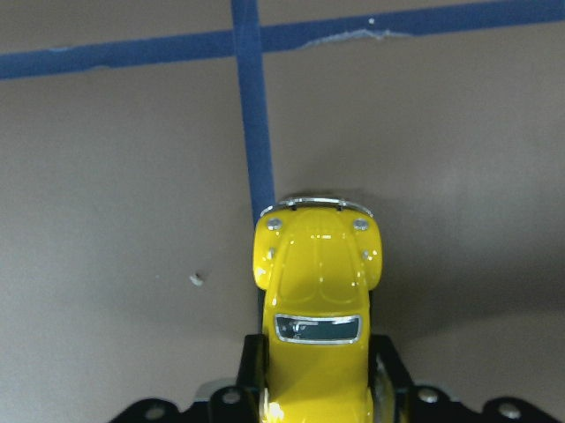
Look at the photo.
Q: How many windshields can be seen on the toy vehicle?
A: There is one windshield.
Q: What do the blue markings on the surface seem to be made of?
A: They seem to be made of tape.
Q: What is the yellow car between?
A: the gripper's black jaws
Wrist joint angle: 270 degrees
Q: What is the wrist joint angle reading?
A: The wrist joint angle reads 270 degrees.
Q: With the car seen at (x=318, y=290) as zero, what's the depth of the surface at (x=142, y=284)? A rough figure will do.
A: 38 mm
